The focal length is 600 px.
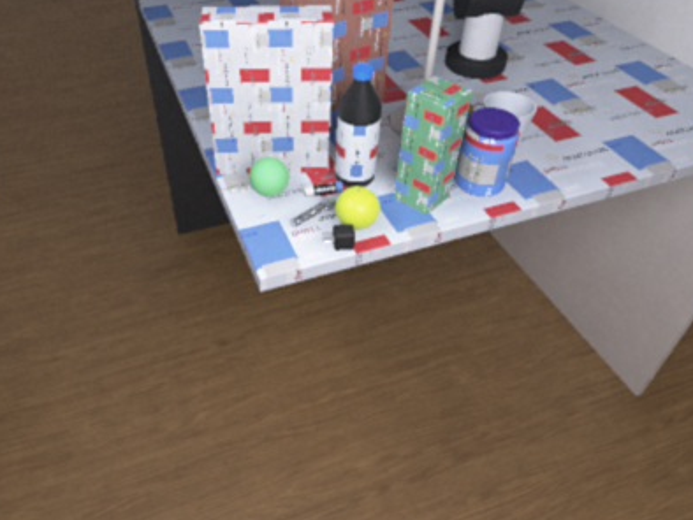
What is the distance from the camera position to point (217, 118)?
95.4cm

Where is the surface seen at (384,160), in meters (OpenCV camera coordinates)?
(0.066, -0.185, 1.089)

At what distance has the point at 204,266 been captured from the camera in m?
2.108

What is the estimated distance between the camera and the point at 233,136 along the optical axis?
981mm

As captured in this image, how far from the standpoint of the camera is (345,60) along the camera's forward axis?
1.084 m

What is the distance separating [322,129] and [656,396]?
1.414 metres

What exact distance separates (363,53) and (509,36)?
56.0 centimetres

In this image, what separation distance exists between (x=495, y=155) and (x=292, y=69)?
346 millimetres

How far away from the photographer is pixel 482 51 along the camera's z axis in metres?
1.299

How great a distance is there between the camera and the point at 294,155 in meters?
1.021

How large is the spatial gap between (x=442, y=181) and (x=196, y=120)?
515 mm

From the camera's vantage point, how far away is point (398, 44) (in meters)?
1.428

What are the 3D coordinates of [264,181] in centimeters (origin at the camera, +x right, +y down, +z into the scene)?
(-13.4, -13.0, 95.2)

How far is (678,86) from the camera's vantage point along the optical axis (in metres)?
1.329

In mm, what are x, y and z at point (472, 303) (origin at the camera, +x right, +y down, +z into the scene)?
(415, 136, 2065)

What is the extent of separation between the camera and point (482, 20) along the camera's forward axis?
1250 millimetres
